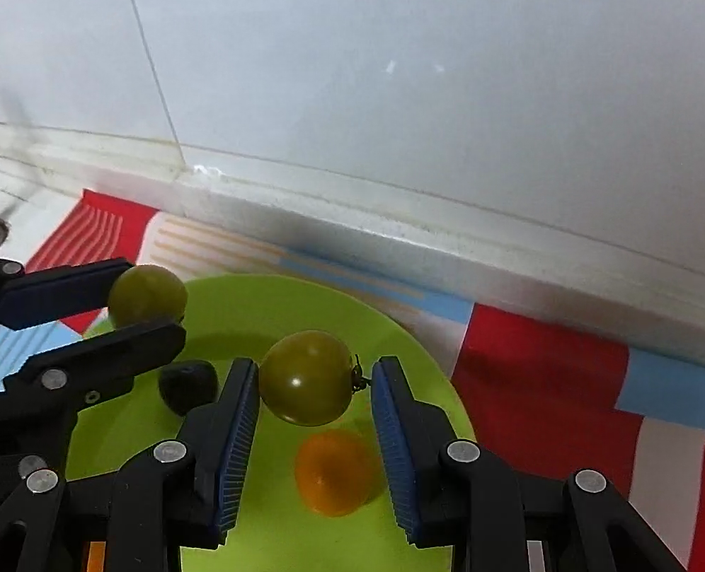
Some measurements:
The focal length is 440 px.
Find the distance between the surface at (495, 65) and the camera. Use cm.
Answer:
It's about 13.8 centimetres away.
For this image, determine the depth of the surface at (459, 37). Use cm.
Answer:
I'd estimate 13.5 centimetres.
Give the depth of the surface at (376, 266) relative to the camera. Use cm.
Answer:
Its depth is about 22.3 centimetres.
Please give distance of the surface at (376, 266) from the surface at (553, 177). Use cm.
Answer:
approx 9.9 centimetres
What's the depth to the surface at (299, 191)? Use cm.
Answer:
That's 22.7 centimetres.
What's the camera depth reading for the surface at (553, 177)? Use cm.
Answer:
Around 16.3 centimetres.
